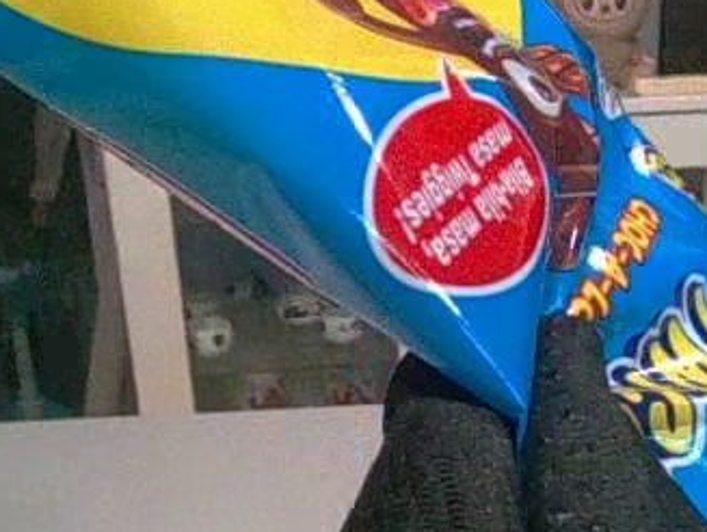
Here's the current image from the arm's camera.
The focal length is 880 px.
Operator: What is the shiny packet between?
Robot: Two black textured gripper fingers
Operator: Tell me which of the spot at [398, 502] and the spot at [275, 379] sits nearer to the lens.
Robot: spot at [398, 502]
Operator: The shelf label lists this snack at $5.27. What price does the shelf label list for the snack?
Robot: $5.27
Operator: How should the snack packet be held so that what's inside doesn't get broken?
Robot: Gently, without squeezing hard
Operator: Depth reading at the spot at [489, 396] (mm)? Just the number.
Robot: 80
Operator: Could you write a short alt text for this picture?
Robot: A shiny blue and yellow snack packet held upside down between two black gripper fingers.
